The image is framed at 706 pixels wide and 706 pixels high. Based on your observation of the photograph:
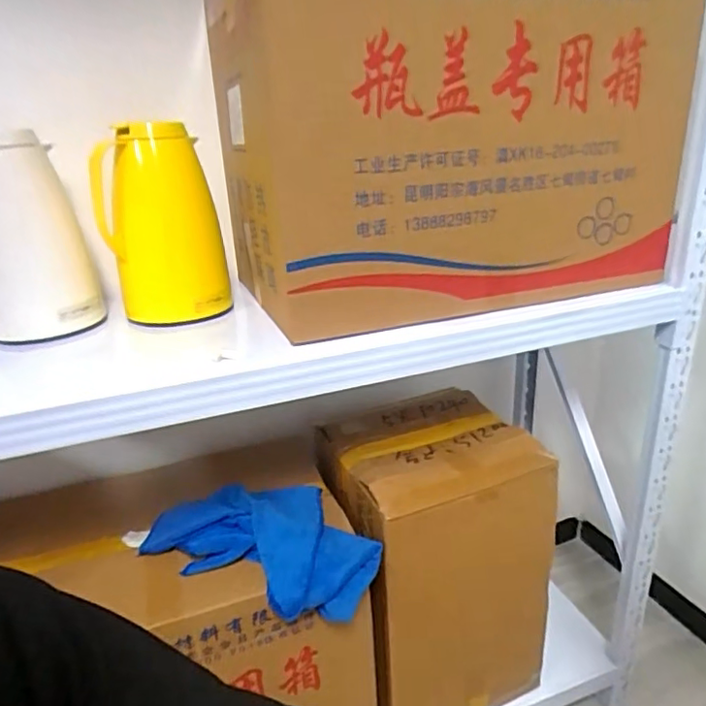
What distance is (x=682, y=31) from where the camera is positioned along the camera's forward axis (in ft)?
2.48

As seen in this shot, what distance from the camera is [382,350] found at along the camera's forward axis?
2.305 feet

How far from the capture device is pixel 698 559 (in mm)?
1445

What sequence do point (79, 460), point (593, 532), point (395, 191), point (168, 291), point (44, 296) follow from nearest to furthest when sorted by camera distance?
point (395, 191), point (44, 296), point (168, 291), point (79, 460), point (593, 532)

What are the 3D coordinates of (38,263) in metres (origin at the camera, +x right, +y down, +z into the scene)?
(-0.416, -0.118, 0.768)

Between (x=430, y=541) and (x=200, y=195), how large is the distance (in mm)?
618

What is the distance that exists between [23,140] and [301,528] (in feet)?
2.15

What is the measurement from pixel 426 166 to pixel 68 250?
496 mm

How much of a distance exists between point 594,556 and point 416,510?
1.11 m

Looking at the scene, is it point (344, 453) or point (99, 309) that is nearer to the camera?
point (99, 309)

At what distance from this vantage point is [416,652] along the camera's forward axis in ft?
3.03

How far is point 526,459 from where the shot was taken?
0.91 metres

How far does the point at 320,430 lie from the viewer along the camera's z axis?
41.54 inches

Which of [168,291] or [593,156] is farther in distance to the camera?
[168,291]

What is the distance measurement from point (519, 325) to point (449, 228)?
16.1cm

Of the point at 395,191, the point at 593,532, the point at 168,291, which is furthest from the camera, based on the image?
the point at 593,532

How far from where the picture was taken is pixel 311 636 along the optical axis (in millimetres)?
819

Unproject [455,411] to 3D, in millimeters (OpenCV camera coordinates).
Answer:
(192, 110, 1069)

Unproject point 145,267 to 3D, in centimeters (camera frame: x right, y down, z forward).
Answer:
(-33.3, -13.8, 93.2)

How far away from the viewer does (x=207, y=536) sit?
2.761 feet

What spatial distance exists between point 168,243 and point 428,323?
435 mm

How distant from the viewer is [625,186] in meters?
0.77

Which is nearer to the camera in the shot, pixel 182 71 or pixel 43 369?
pixel 43 369
